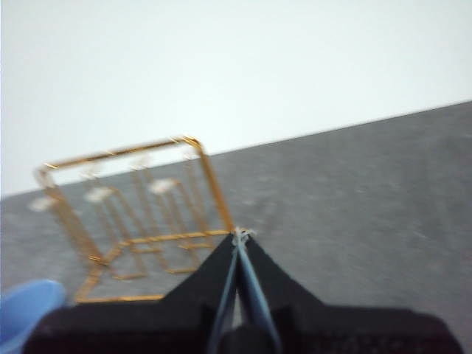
[INFO] the blue cup @ (30, 300) gripper-relative location (millimeters; count right and up and forward as positive): -203, -156, +141
